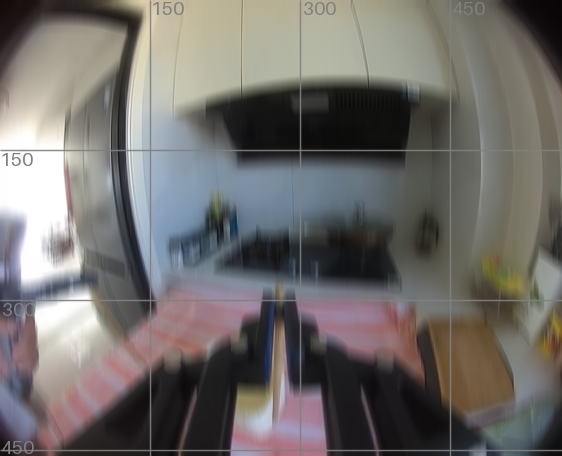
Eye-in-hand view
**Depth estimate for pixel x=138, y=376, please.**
393 millimetres

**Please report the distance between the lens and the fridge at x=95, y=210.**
879 millimetres

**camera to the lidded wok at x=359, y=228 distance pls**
779 millimetres

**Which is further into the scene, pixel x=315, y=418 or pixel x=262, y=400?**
Pixel x=315, y=418

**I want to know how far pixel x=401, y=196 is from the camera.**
995 millimetres

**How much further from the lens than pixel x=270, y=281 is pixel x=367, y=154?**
133 millimetres

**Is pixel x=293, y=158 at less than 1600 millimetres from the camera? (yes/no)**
Yes

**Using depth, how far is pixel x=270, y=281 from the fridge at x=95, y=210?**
1047 millimetres

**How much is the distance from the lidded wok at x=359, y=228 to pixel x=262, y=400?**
676 millimetres

